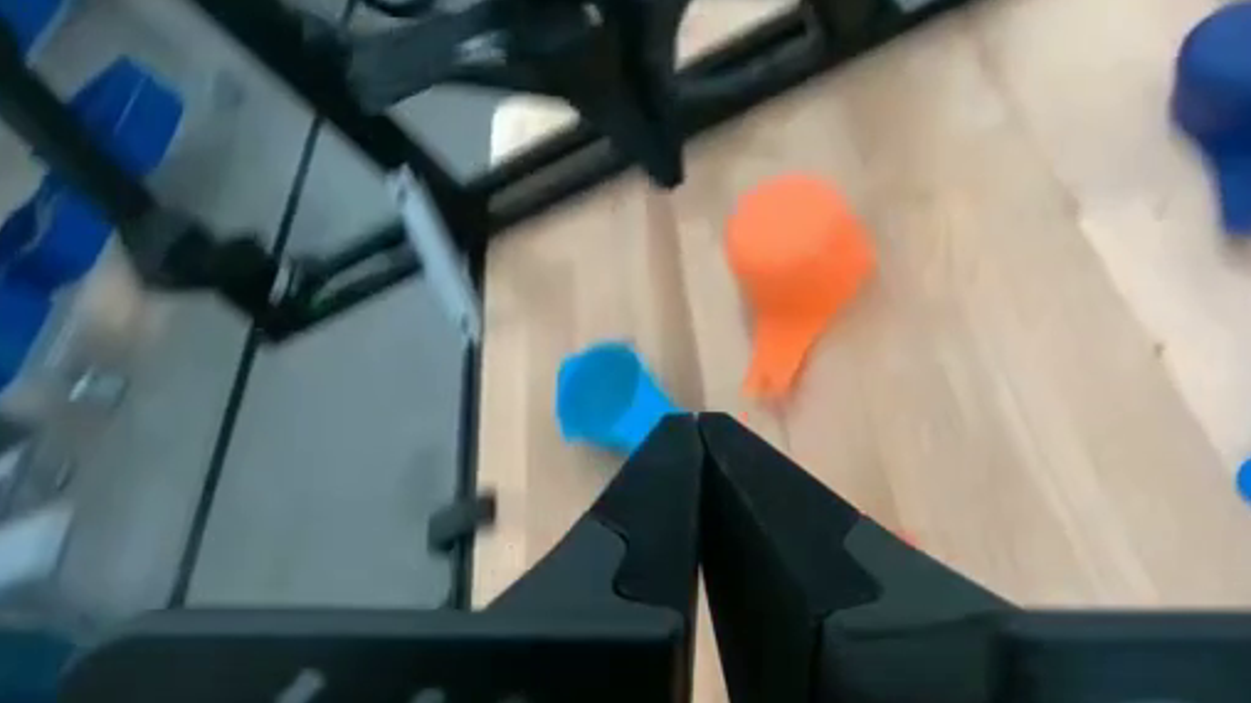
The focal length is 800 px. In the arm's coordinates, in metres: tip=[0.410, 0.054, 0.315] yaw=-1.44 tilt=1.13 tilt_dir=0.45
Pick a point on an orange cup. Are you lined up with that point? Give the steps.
Orange cup: at (798, 242)
Going straight down, the gripper lands: below the image
Error right in the image ≈ -0.052 m
Error up in the image ≈ 0.269 m
Image right, in the arm's axes = (cos(yaw), sin(yaw)) = (cos(-1.44), sin(-1.44)) = (0.130, -0.991)
Image up, in the arm's axes = (-sin(yaw), cos(yaw)) = (0.991, 0.130)
Move = error right × image right + error up × image up = -0.052 × (0.130, -0.991) + 0.269 × (0.991, 0.130) = (0.260, 0.087) m
Goal = tip + move = (0.410, 0.054) + (0.260, 0.087) = (0.670, 0.141) m
Distance to move = √(0.260² + 0.087²) = 0.274 m
Lined up (within 0.02 m)? 0.274 ≥ 0.02, so no
